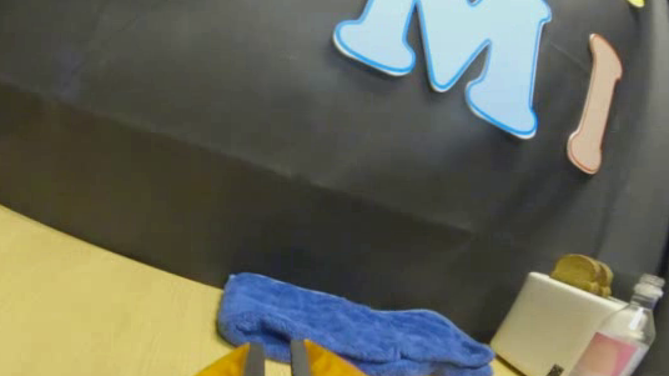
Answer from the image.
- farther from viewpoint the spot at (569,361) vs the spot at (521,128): The spot at (521,128)
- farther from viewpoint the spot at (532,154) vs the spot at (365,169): The spot at (532,154)
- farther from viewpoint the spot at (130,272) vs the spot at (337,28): The spot at (337,28)
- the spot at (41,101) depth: 16.2 inches
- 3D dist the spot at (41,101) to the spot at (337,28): 16.8 inches
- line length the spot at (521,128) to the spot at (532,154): 2.3 inches
